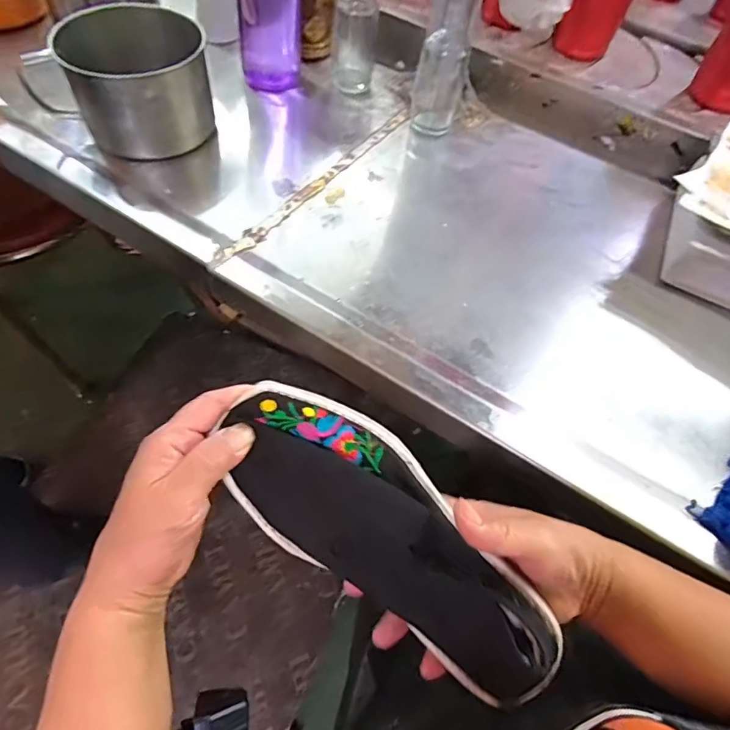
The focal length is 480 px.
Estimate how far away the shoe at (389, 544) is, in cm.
28.1
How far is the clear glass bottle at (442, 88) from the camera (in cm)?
56.0
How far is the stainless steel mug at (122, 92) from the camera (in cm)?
49.5
